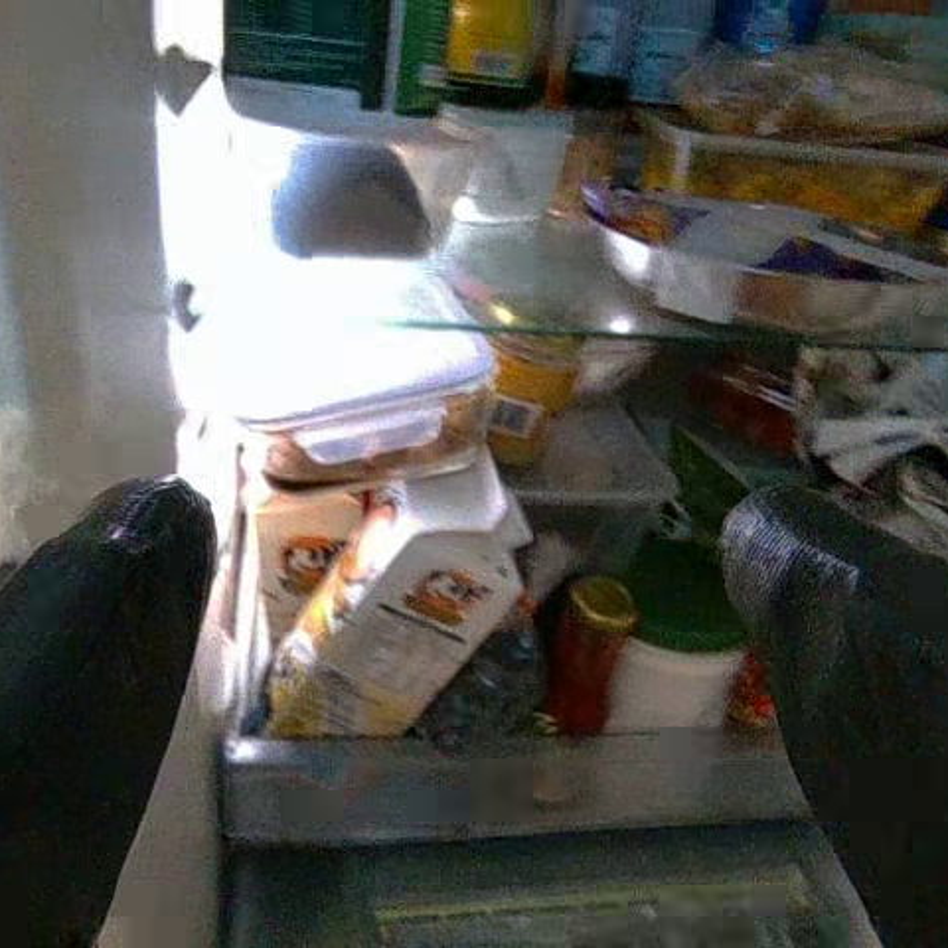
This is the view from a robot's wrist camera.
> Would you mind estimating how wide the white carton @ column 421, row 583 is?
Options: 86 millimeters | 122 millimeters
86 millimeters
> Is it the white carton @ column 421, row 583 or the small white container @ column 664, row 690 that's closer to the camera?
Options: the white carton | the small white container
the white carton
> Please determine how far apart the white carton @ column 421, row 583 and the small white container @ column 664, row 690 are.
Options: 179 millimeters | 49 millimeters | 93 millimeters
179 millimeters
